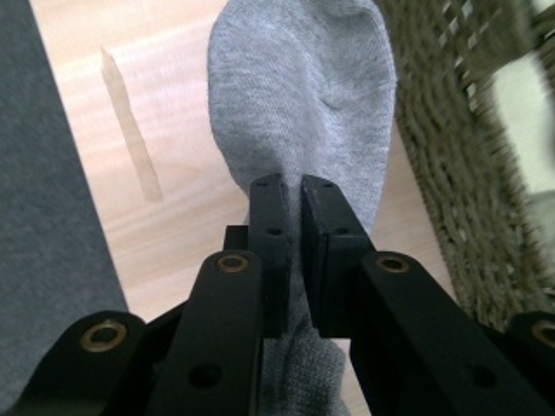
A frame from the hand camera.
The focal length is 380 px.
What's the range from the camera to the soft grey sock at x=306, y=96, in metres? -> approx. 0.143 metres
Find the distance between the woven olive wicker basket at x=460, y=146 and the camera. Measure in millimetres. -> approx. 163 millimetres
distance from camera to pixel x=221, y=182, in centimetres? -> approx. 20.5 centimetres
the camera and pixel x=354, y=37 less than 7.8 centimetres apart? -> no
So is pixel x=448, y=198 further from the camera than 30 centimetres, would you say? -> no
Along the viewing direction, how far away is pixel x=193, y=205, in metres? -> approx. 0.204 metres
